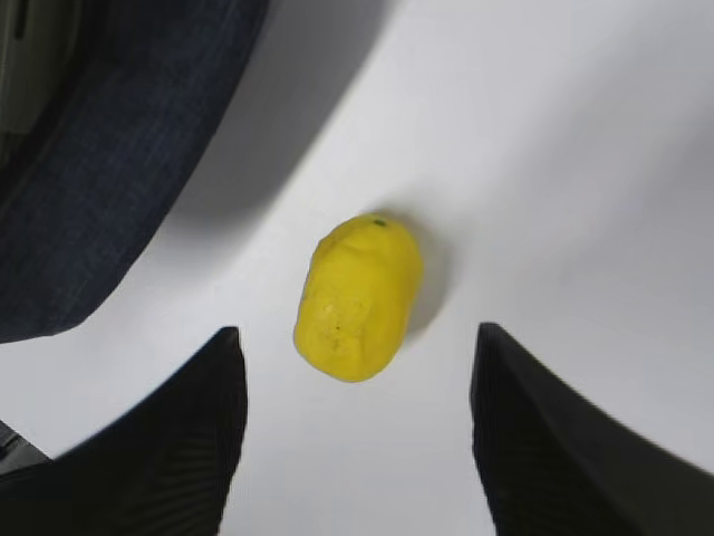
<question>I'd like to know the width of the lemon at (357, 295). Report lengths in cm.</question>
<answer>3.8 cm</answer>
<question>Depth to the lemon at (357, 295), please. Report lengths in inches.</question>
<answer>7.2 in</answer>
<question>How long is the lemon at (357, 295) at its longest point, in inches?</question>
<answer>2.3 in</answer>
